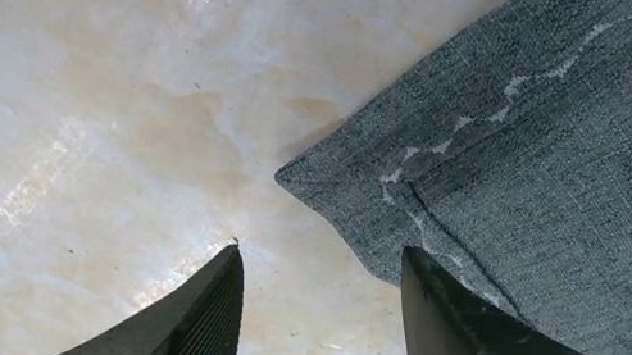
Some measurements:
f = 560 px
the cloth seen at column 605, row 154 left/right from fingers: right 3 inches
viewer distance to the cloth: 6 inches
